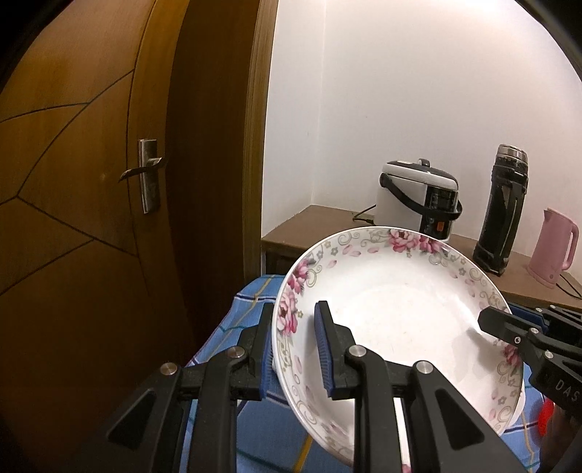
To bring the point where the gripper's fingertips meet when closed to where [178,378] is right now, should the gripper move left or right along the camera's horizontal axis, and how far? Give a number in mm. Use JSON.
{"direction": "left", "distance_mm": 40}

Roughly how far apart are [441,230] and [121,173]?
0.679 m

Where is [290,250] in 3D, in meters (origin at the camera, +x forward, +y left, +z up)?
(0.477, 0.005, 0.000)

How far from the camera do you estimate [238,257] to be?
42.9 cm

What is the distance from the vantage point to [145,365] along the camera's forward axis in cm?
42.0

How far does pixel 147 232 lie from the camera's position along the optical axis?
1.342 ft

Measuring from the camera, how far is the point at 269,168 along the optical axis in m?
0.444

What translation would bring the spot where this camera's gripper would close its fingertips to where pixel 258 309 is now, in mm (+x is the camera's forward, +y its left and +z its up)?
(215, 54, -60)

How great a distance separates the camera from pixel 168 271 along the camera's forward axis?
19.20 inches

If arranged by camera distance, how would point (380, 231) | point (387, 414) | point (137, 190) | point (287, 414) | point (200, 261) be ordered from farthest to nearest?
point (200, 261) > point (137, 190) > point (287, 414) > point (380, 231) > point (387, 414)

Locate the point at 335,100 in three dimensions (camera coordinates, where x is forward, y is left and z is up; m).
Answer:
(0.659, -0.154, 0.535)

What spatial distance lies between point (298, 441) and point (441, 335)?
0.535 ft

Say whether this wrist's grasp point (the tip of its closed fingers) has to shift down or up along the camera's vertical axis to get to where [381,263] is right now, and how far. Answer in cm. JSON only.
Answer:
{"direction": "up", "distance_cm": 2.4}

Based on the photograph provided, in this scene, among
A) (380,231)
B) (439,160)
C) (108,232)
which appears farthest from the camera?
(439,160)

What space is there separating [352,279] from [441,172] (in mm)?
424

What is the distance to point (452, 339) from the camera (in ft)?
0.396

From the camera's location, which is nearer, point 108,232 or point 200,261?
point 108,232

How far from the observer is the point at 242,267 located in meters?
0.434

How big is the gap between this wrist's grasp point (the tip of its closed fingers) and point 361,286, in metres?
0.054

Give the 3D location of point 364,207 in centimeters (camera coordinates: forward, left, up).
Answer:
(77.6, -26.3, 15.6)

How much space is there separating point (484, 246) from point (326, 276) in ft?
1.824

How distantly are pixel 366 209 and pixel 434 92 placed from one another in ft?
1.745

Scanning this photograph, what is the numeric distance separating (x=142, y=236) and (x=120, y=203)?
93 millimetres

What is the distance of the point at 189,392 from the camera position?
6.2cm

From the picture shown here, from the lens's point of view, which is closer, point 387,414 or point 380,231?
point 387,414

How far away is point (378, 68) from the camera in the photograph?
0.554 m
